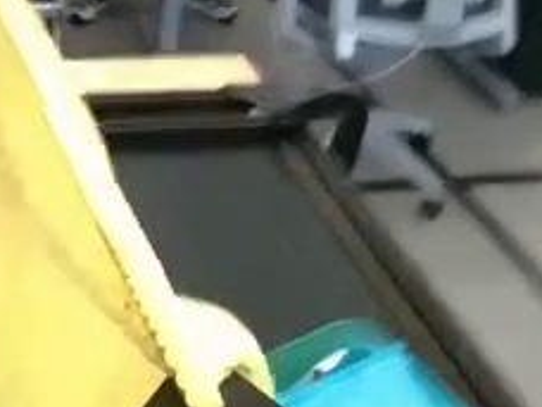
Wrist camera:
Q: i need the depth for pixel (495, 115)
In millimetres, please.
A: Estimated at 2842 millimetres.
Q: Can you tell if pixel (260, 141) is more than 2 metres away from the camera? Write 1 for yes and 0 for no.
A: 0
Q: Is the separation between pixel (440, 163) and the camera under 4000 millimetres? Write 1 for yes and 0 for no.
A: 1
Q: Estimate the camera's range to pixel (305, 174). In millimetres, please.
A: The camera is 707 millimetres from pixel (305, 174).
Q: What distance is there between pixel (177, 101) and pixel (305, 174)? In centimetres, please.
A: Approximately 14.2 centimetres.
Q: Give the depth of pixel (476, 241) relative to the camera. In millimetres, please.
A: 2197 millimetres.
